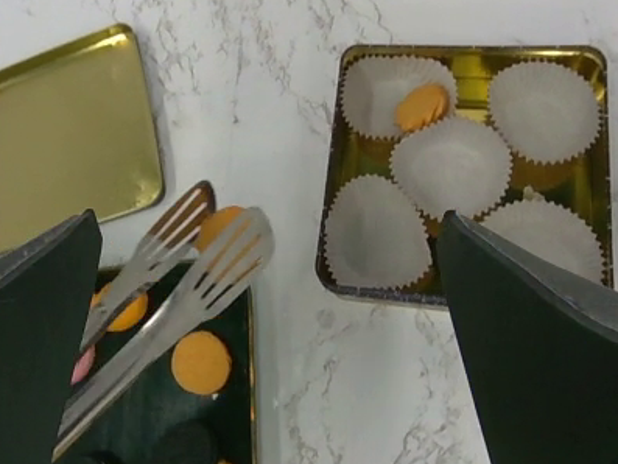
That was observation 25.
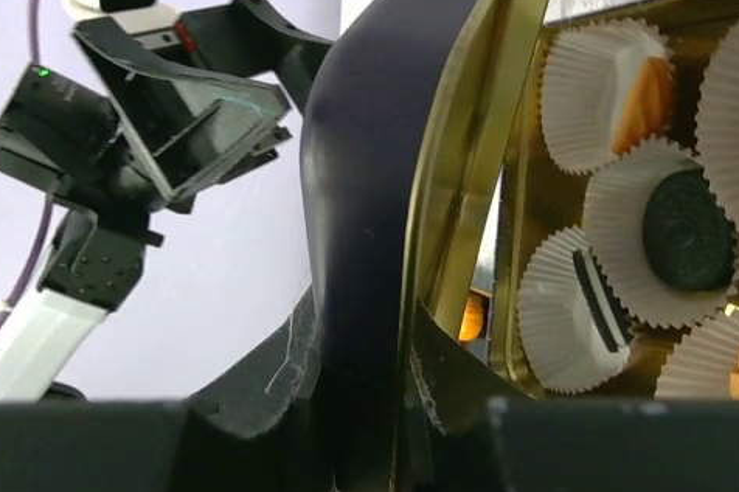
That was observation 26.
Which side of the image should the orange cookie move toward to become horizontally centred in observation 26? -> Left
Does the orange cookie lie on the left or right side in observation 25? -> Left
